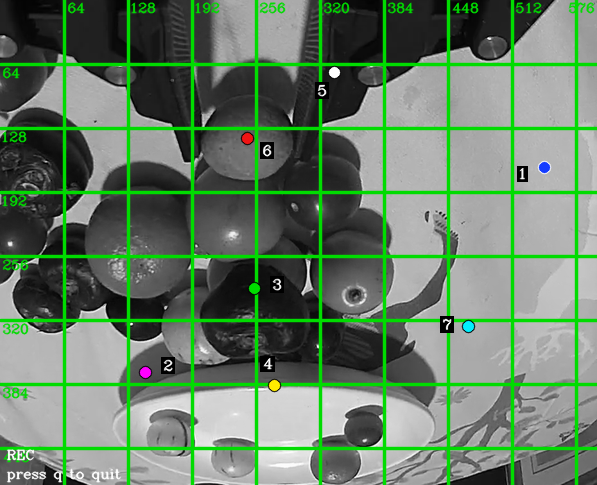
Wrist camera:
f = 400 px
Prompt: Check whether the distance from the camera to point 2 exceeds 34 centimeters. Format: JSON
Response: {"answer": false}

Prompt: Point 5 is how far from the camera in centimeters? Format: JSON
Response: {"answer_cm": 8.3}

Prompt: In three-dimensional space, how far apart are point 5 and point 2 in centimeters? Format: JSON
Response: {"answer_cm": 25.1}

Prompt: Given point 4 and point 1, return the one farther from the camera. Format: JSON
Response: {"answer": "point 4"}

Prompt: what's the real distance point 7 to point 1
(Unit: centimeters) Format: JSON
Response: {"answer_cm": 12.2}

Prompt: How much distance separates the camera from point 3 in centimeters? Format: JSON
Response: {"answer_cm": 14.1}

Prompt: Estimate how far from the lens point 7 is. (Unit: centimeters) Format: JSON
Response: {"answer_cm": 23.9}

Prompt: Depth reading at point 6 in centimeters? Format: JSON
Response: {"answer_cm": 11.1}

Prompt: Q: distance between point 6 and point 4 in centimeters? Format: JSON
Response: {"answer_cm": 13.9}

